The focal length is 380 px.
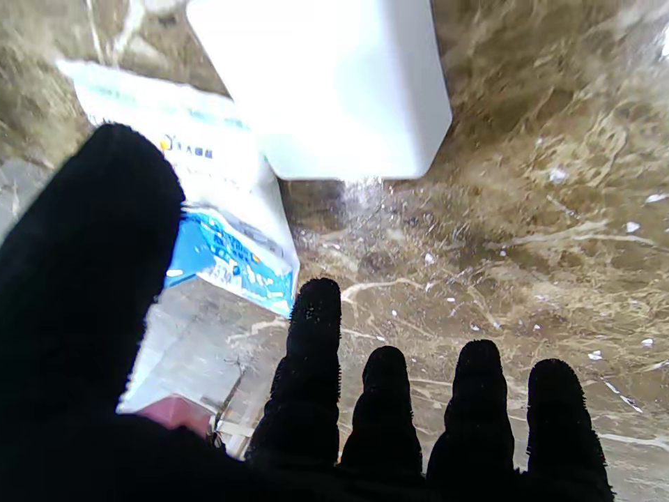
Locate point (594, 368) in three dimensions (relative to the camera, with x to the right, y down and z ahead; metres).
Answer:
(0.140, 0.063, 0.193)

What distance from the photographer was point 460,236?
6.33 inches

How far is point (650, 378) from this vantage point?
18.1 cm

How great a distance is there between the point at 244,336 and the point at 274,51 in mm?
312

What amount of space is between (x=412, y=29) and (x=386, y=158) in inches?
1.24

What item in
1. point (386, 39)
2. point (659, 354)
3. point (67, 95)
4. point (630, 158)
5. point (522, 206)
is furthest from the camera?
point (67, 95)

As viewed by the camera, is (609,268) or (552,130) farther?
(609,268)

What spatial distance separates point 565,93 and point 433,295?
0.120 meters

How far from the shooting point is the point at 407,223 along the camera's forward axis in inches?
6.65

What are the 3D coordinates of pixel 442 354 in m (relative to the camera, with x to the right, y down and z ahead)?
(0.072, 0.069, 0.246)

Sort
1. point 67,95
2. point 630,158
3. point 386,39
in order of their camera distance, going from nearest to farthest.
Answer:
point 386,39
point 630,158
point 67,95

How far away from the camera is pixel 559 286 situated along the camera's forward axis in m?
0.159

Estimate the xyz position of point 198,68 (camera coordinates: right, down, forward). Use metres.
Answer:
(-0.051, -0.069, 0.150)

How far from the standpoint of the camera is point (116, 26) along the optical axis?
0.498ft

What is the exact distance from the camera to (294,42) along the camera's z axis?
9.0 centimetres

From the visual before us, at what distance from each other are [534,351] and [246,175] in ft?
0.577

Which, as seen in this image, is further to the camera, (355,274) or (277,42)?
(355,274)

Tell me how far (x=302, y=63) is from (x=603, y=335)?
17.9 cm

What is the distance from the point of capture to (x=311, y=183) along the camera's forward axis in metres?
0.174

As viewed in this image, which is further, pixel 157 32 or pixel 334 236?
pixel 334 236

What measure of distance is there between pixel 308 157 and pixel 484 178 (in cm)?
6.5

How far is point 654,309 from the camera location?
147 mm

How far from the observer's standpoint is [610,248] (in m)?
0.134
